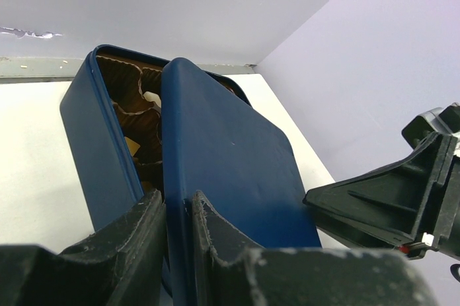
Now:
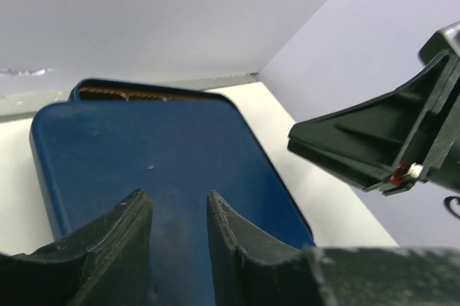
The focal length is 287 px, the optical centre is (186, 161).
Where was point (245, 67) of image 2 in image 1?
[244, 58]
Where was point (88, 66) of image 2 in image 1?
[98, 35]
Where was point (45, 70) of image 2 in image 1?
[52, 35]
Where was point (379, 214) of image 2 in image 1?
hidden
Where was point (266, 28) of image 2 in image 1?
[272, 19]
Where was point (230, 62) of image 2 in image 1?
[232, 50]
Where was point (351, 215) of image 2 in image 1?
hidden
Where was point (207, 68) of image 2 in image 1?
[210, 54]
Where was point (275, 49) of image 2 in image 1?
[276, 42]
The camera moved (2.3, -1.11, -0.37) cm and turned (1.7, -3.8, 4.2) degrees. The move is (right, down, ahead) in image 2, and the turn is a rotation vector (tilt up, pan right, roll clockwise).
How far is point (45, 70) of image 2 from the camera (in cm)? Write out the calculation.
Same point in image 1: (52, 35)
Lens distortion: small
Without the rotation = (52, 35) rotated by (-1.7, 3.8, -4.2) degrees = (68, 57)
Disparity in x = 68 − 45 = 23 px
Pixels from centre = 68 − 186 = -118 px
Depth = (focal length × move right − pixels from centre × move ahead) ÷ disparity = (287 × 2.3 − (-118) × (-0.37)) ÷ 23 = (660.1 − 43.66) ÷ 23 = 616.44 ÷ 23 = 26.8 cm
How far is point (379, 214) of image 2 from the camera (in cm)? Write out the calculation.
Same point in image 1: hidden, so can't triangulate
Estimated depth ≈ 53.9 cm
